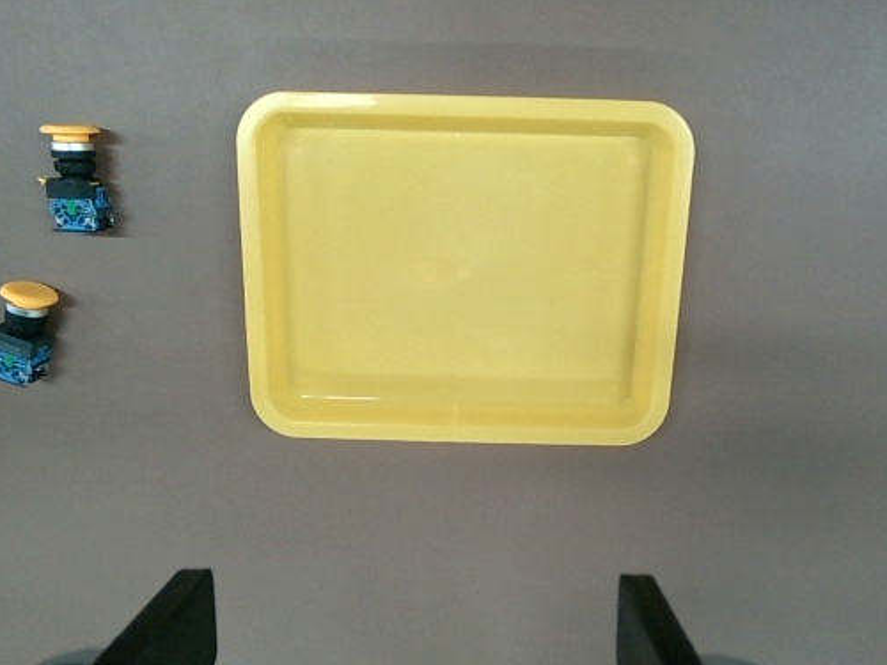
will need to grip the yellow tray, how wide is it
(Unit: cm) Leave out the unit.
Answer: 33.4
In this picture, how far from the camera is the yellow button near 22,293, in cm? Leave out the unit.
Answer: 52.5
Work out how far the yellow tray is from the camera's viewpoint. (Unit: cm) Leave out the unit.
Answer: 54.5
What's the spatial distance between the yellow tray near 462,259 and the yellow button near 22,293, in cm? Leave out the unit.
Answer: 34.1
